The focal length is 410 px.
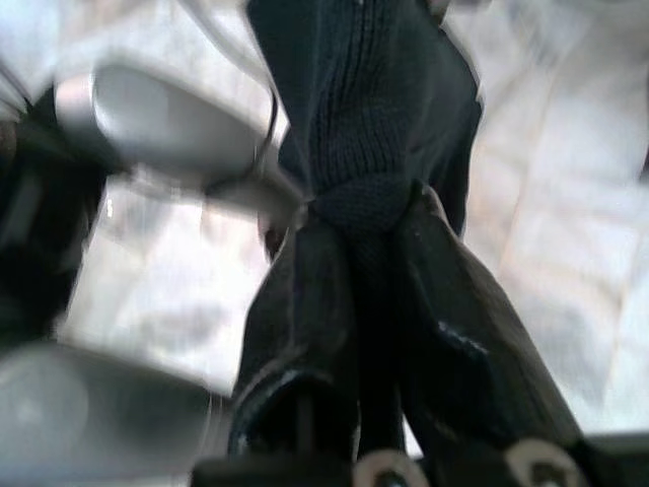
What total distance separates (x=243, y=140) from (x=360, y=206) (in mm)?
337

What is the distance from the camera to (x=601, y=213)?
0.924 m

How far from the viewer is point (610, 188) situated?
0.942 meters

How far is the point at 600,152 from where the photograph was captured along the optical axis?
0.979m

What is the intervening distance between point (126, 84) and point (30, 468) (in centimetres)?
23.6

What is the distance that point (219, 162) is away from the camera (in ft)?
1.216

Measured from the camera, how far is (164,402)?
0.266 metres

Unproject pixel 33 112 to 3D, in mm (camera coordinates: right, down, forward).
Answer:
(-198, -86, 278)

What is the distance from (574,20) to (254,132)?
1.199m

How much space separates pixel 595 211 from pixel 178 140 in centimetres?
94.9

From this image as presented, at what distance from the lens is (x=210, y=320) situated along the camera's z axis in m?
1.004

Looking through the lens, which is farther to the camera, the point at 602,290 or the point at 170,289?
the point at 170,289

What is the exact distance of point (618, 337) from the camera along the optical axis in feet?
2.695

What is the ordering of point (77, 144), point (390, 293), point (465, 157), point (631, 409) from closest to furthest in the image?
point (390, 293), point (465, 157), point (77, 144), point (631, 409)

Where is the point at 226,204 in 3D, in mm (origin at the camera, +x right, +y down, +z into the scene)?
(-101, -35, 424)

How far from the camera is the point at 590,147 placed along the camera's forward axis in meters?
0.987

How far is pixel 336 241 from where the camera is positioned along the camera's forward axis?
0.068 m

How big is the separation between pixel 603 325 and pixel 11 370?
0.966m

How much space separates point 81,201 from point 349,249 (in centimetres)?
29.6

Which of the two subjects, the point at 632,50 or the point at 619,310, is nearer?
the point at 619,310

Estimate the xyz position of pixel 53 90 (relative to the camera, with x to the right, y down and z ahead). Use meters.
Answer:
(-0.187, -0.102, 0.281)

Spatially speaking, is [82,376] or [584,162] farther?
[584,162]

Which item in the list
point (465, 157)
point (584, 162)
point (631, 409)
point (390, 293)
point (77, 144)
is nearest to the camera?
point (390, 293)
